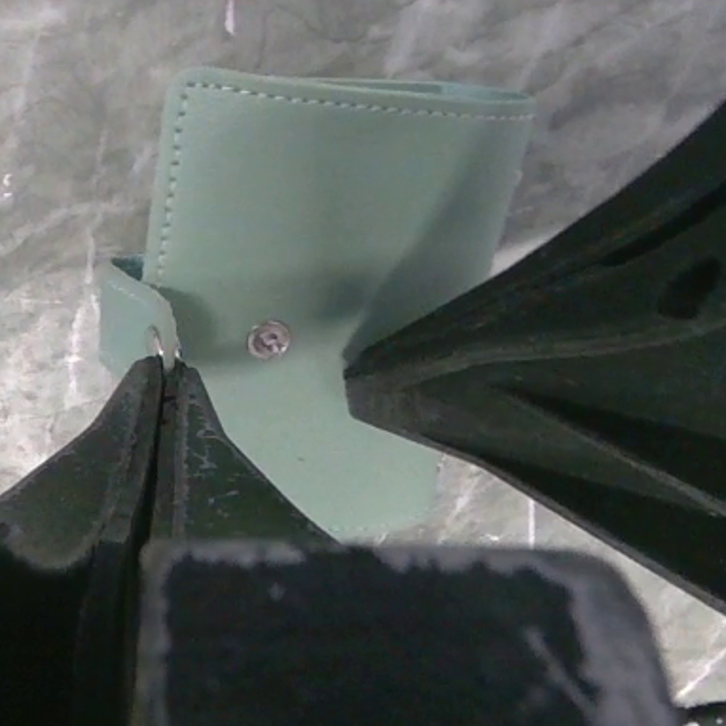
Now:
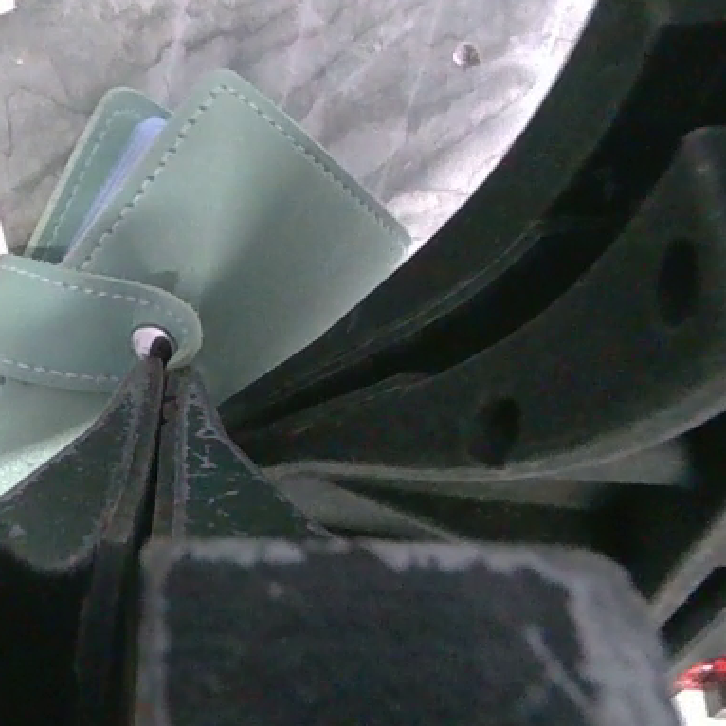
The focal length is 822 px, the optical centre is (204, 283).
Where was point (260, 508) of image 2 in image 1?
on the gripper
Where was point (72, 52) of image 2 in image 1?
out of view
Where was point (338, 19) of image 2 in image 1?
out of view
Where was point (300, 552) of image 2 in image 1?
on the gripper
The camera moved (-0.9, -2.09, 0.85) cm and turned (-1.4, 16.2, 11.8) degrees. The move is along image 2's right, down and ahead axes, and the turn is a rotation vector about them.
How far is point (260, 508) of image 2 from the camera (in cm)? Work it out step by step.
Same point in image 1: it moves with the camera, so can't triangulate
Depth by eye ≈ 8.2 cm
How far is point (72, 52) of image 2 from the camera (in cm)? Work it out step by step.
Same point in image 1: out of view, so can't triangulate
Depth by eye ≈ 15.2 cm
